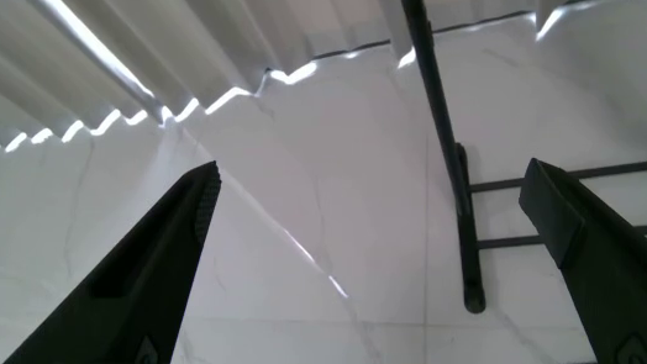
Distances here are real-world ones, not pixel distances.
[INFO] Euclidean distance the spot at pixel column 108, row 183 to the spot at pixel column 105, row 128: 321 millimeters
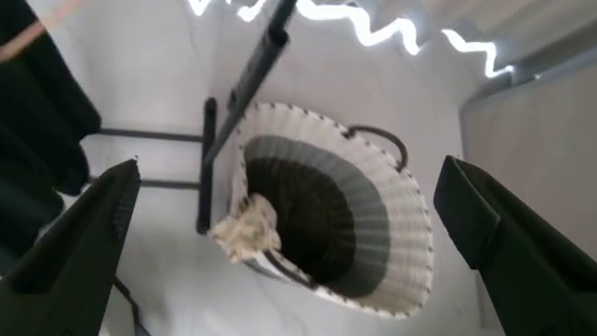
[INFO] Euclidean distance the spot at pixel column 362, row 332 to the spot at pixel column 202, row 8: 1125 millimeters
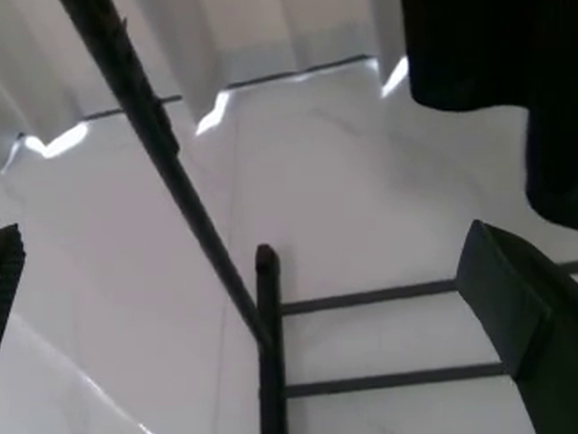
[INFO] Euclidean distance the spot at pixel column 307, row 86 to the spot at pixel column 236, row 297: 663 millimeters
